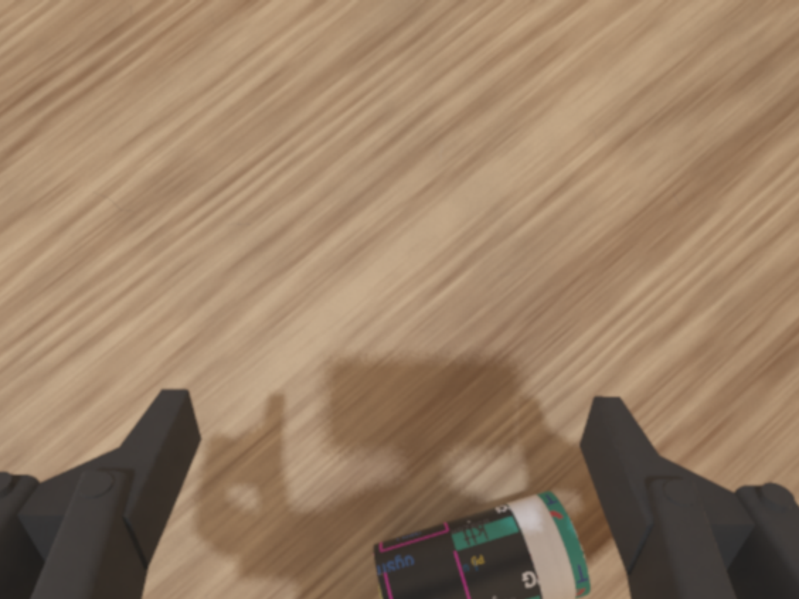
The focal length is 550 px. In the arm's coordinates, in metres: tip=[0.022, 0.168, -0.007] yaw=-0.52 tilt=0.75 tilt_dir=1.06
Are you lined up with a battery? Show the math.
Battery: at (479, 571)
Spot straight below the gripper: (393, 415)
Gap right in the image ≈ 0.026 m
Gap up in the image ≈ -0.045 m
Image right, in the arm's axes = (cos(yaw), sin(yaw)) = (cos(-0.52), sin(-0.52)) = (0.868, -0.497)
Image up, in the arm's axes = (-sin(yaw), cos(yaw)) = (0.497, 0.868)
Move = gap right × image right + gap up × image up = 0.026 × (0.868, -0.497) + (-0.045) × (0.497, 0.868) = (0.000, -0.052) m
Target = tip + move = (0.022, 0.168) + (0.000, -0.052) = (0.022, 0.116) m
Distance to move = √(0.000² + (-0.052)²) = 0.052 m
Lined up (within 0.02 m)? 0.052 ≥ 0.02, so no
